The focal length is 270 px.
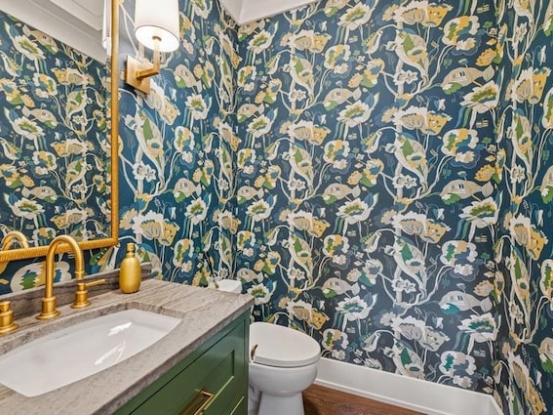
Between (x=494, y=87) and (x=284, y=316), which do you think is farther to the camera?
(x=284, y=316)

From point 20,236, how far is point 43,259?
0.10 m

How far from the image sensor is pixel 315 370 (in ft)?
4.38

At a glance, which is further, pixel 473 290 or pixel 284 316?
pixel 284 316

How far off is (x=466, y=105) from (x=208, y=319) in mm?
1669

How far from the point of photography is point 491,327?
4.75 ft

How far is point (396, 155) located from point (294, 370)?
1282mm

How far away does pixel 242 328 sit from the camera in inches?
35.3

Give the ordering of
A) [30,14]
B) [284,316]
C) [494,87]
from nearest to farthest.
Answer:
[30,14], [494,87], [284,316]

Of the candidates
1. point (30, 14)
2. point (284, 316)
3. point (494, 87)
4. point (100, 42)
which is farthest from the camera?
point (284, 316)

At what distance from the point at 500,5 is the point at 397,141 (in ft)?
2.61

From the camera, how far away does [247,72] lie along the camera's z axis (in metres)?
1.95

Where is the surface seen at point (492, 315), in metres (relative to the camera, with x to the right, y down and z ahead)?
(1.13, 0.57, 1.44)

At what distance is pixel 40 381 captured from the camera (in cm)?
60

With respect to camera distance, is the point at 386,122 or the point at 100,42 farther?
the point at 386,122

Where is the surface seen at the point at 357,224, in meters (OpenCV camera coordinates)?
(0.50, 0.10, 1.67)

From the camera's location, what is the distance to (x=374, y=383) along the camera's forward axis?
1.63 meters

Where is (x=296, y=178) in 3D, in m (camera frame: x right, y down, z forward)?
(0.13, -0.20, 1.80)

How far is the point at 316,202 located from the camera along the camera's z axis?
175 cm

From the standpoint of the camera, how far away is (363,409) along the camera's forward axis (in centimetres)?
155

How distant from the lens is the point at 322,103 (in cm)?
173

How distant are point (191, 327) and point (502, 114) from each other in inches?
66.7

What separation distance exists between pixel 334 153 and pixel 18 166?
4.91 feet
